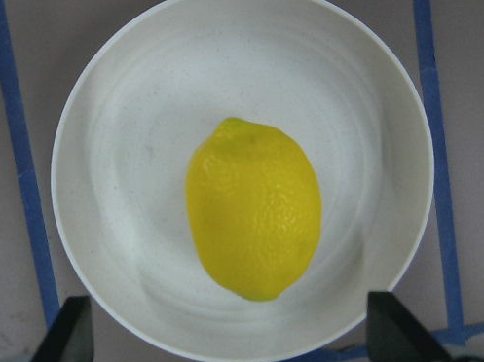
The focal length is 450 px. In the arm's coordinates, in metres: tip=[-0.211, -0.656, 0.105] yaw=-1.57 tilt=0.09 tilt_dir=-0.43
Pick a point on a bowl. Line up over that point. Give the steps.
Bowl: at (274, 55)
Where the gripper would land: (215, 264)
Gap right in the picture ~ 0.037 m
Gap up in the picture ~ 0.101 m
Picture right, in the arm's axes = (cos(yaw), sin(yaw)) = (cos(-1.57), sin(-1.57)) = (0.001, -1.000)
Picture up, in the arm's axes = (-sin(yaw), cos(yaw)) = (1.000, 0.001)
Move = gap right * picture right + gap up * picture up = 0.037 * (0.001, -1.000) + 0.101 * (1.000, 0.001) = (0.101, -0.037) m
Goal = tip + move = (-0.211, -0.656) + (0.101, -0.037) = (-0.110, -0.693) m
Length of the move = sqrt(0.101**2 + (-0.037)**2) = 0.108 m
Lined up before the move (within 0.02 m)? 0.108 >= 0.02, so no
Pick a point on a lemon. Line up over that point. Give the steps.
Lemon: at (252, 185)
Where the gripper would land: (215, 264)
Gap right in the picture ~ 0.016 m
Gap up in the picture ~ 0.037 m
Picture right, in the arm's axes = (cos(yaw), sin(yaw)) = (cos(-1.57), sin(-1.57)) = (0.001, -1.000)
Picture up, in the arm's axes = (-sin(yaw), cos(yaw)) = (1.000, 0.001)
Move = gap right * picture right + gap up * picture up = 0.016 * (0.001, -1.000) + 0.037 * (1.000, 0.001) = (0.037, -0.016) m
Goal = tip + move = (-0.211, -0.656) + (0.037, -0.016) = (-0.174, -0.672) m
Length of the move = sqrt(0.037**2 + (-0.016)**2) = 0.040 m
Lined up before the move (within 0.02 m)? 0.040 >= 0.02, so no
